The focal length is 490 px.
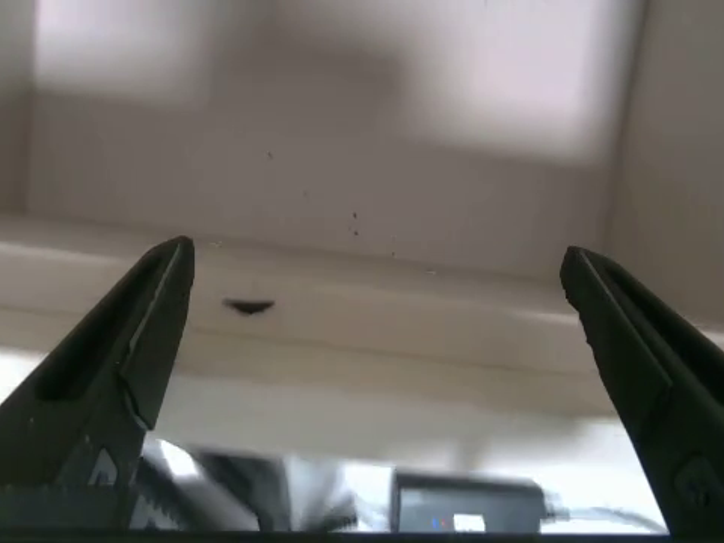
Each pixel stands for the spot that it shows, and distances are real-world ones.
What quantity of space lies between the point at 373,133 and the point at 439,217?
2.43 inches

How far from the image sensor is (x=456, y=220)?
0.290m

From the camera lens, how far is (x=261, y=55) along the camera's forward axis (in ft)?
0.876

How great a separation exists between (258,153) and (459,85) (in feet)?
0.388

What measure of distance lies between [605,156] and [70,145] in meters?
0.296

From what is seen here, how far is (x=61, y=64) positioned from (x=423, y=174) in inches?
8.17

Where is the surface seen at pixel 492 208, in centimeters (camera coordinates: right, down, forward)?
(7.5, -3.6, 28.8)

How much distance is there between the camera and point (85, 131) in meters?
0.268

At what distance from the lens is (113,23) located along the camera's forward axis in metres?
0.260

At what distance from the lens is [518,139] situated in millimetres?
281

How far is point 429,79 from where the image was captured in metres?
0.274

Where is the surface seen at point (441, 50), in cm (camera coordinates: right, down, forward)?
(4.3, -12.1, 27.1)

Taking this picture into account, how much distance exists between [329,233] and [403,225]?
4.3cm

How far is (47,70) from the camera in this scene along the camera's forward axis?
0.260 m

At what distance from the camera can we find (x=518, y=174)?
28.2 centimetres

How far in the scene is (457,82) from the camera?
275 mm

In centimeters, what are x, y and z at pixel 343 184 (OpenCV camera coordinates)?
(-1.1, -5.0, 28.4)

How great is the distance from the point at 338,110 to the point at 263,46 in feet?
0.174
